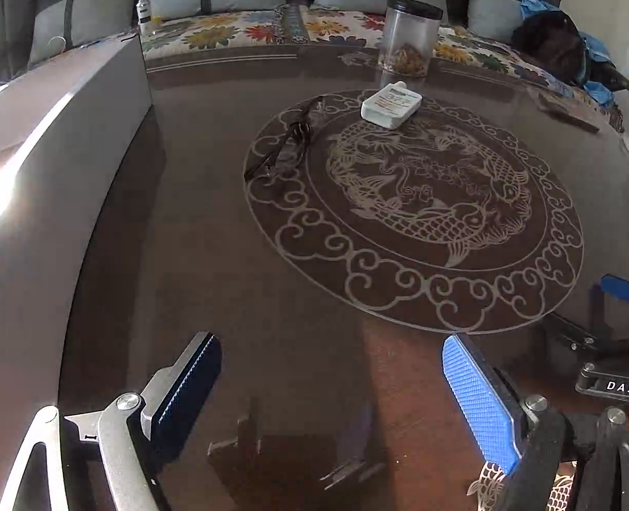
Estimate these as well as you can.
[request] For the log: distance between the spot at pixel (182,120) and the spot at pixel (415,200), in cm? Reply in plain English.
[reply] The spot at pixel (182,120) and the spot at pixel (415,200) are 26.5 cm apart.
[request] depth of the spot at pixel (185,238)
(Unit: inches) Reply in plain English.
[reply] In camera coordinates, the spot at pixel (185,238) has a depth of 8.8 in.
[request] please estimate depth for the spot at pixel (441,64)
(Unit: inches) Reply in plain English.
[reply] Relative to the camera, the spot at pixel (441,64) sits at a depth of 18.8 in.
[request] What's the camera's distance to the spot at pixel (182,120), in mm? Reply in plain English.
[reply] Measured from the camera, the spot at pixel (182,120) is 316 mm away.
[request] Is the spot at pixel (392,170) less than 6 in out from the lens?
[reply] no
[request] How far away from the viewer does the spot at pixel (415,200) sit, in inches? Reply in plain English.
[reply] Seen from the camera, the spot at pixel (415,200) lies at a depth of 10.2 in.
